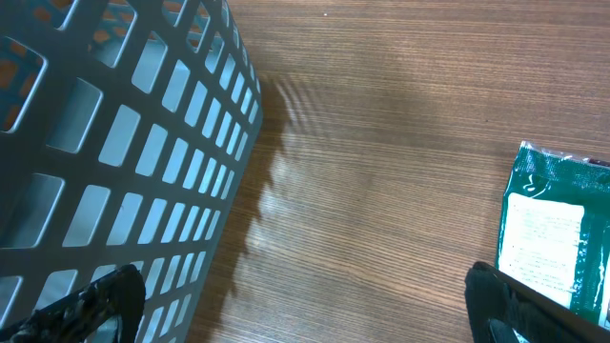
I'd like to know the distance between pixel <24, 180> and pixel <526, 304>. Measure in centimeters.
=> 15.3 centimeters
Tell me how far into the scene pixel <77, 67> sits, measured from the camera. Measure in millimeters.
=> 115 millimeters
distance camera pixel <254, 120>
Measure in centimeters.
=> 30.1 centimeters
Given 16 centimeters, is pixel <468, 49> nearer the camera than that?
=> no
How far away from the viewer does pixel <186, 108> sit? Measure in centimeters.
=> 18.2 centimeters
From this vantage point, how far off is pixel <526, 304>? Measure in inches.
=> 2.6 inches
